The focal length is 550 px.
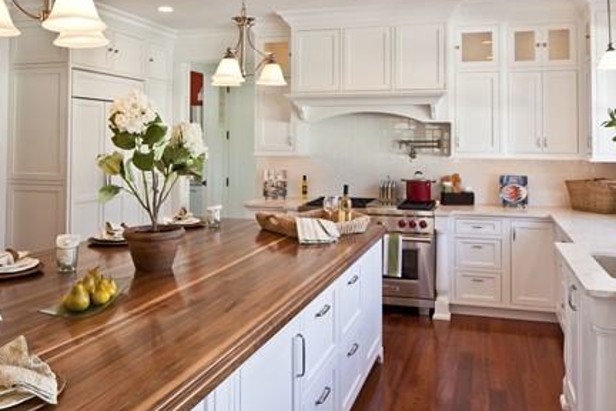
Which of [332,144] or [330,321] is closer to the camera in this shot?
[330,321]

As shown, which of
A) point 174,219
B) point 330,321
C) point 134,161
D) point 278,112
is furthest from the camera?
point 278,112

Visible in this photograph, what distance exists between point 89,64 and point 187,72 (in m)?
1.35

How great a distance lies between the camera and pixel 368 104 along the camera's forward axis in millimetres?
4890

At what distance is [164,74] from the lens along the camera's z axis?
18.4 feet

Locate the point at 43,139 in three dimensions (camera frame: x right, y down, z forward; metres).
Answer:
(-2.26, -0.57, 4.66)

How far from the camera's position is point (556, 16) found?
4.56 meters

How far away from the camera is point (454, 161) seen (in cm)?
509

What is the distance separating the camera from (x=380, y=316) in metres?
3.57

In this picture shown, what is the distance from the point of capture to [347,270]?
105 inches

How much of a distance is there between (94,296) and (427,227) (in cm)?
332

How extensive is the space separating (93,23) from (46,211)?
10.5 feet

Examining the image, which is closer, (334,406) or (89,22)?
(89,22)

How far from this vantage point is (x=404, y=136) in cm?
519

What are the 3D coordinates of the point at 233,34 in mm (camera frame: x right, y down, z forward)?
(-770, -1755, 5548)

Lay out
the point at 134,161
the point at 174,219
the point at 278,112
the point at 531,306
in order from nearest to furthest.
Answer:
the point at 134,161, the point at 174,219, the point at 531,306, the point at 278,112

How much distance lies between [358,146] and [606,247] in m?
2.79

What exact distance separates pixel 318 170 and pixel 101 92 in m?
2.15

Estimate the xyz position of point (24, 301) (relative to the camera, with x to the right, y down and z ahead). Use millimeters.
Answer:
(-871, 295, 1702)

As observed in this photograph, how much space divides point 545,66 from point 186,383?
443 centimetres

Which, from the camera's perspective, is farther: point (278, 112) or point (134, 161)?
point (278, 112)

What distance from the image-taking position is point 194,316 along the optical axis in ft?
5.16

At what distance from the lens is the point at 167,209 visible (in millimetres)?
5866
